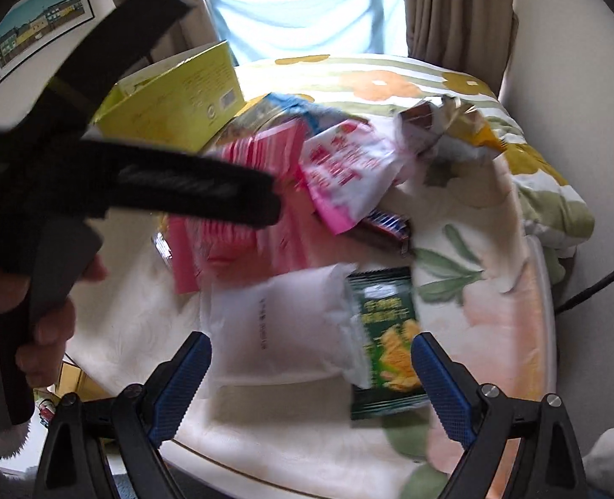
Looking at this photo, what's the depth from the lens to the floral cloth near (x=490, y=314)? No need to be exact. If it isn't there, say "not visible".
6 in
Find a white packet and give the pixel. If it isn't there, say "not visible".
(x=274, y=326)
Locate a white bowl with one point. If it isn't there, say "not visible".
not visible
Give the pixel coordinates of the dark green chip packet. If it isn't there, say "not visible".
(x=389, y=343)
